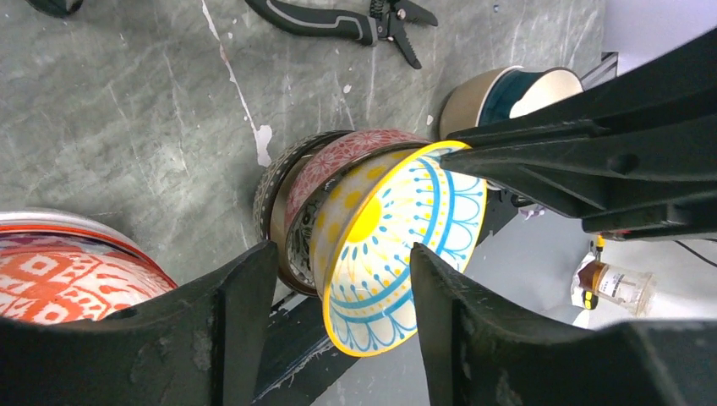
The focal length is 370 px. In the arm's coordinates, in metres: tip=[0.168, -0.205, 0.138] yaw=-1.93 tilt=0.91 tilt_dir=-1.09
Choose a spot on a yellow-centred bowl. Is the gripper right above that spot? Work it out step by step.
Yellow-centred bowl: pixel (397, 245)
Going straight down, the gripper lands at: (331, 242)
Offset right in the image ≈ 0.079 m
Offset up in the image ≈ -0.031 m
Image right, in the arm's axes = (cos(yaw), sin(yaw)) = (cos(-1.93), sin(-1.93)) = (-0.352, -0.936)
Image up, in the arm's axes = (-sin(yaw), cos(yaw)) = (0.936, -0.352)
Move = offset right * image right + offset up * image up = 0.079 * (-0.352, -0.936) + (-0.031) * (0.936, -0.352) = (-0.057, -0.063) m
Target = tip + move = (0.168, -0.205) + (-0.057, -0.063) = (0.111, -0.268) m
Distance to move = sqrt((-0.057)^2 + (-0.063)^2) = 0.085 m
Lined up (within 0.02 m)? 0.085 >= 0.02, so no
